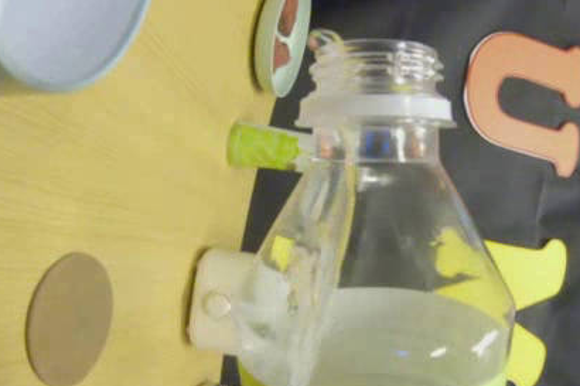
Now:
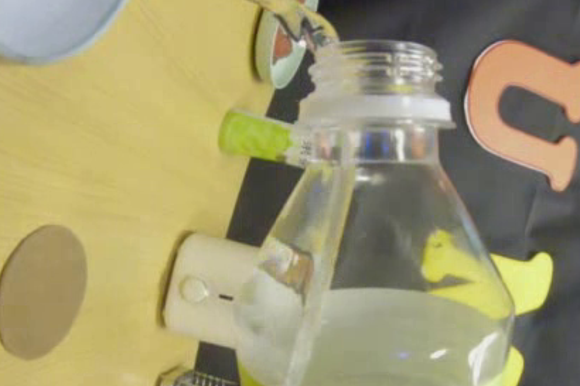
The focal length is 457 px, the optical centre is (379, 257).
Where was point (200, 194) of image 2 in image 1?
[213, 209]
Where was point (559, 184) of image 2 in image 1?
[565, 170]
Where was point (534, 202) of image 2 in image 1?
[541, 190]
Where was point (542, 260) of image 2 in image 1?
[555, 247]
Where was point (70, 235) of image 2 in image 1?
[92, 261]
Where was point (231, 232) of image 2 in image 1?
[245, 244]
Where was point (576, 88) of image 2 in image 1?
[573, 73]
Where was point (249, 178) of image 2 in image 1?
[258, 189]
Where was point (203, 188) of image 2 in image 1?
[215, 203]
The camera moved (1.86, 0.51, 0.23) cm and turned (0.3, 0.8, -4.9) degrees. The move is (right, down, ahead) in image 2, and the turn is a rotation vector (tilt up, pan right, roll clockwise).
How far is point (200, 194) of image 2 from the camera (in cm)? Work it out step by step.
In image 1: (213, 209)
Lens distortion: too large to triangulate
Estimated depth ≈ 62.4 cm
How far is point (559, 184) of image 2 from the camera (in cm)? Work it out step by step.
In image 1: (565, 170)
Lens distortion: too large to triangulate
Estimated depth ≈ 86.9 cm
